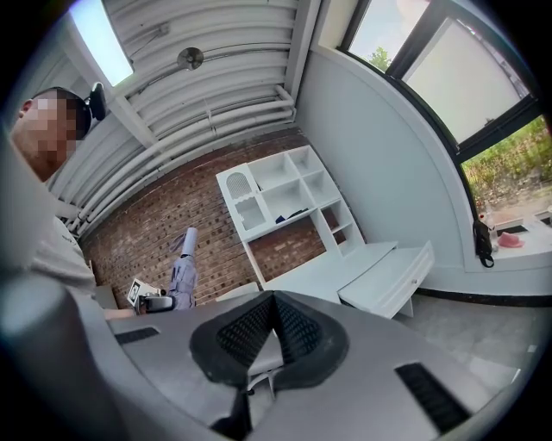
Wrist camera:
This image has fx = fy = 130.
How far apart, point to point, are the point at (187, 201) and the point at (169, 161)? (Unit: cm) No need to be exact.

The straight-line distance between the point at (187, 201) and the point at (169, 161) is 58 cm.

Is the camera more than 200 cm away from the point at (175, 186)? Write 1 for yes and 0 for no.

0

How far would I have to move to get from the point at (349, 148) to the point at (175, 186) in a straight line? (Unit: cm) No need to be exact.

As the crow flies, the point at (349, 148) to the point at (175, 186) is 197 cm.

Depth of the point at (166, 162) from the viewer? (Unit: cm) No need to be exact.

The distance between the lens and the point at (166, 162) is 119 cm.

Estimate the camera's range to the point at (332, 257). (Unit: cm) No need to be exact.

The range from the camera to the point at (332, 257) is 118 cm.

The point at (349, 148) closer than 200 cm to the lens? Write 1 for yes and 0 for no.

1

